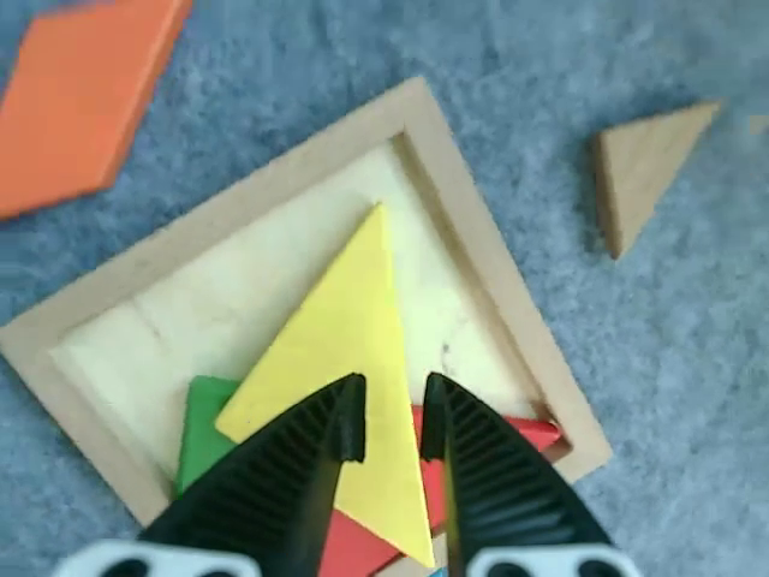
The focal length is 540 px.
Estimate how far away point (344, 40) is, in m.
0.13
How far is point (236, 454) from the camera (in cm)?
9.3
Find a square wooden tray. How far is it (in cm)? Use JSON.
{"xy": [468, 228], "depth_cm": 13.6}
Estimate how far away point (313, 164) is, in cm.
12.8
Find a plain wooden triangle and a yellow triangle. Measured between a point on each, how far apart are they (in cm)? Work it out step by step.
Plain wooden triangle: at (637, 162), depth ~ 13.8 cm
Yellow triangle: at (350, 337), depth ~ 13.5 cm
Offset across the image ~ 8.5 cm
Depth offset = 13.8 - 13.5 = 0.3 cm
Distance = sqrt(offset across the image**2 + depth offset**2) = sqrt(8.5**2 + 0.3**2) = 8.5 cm
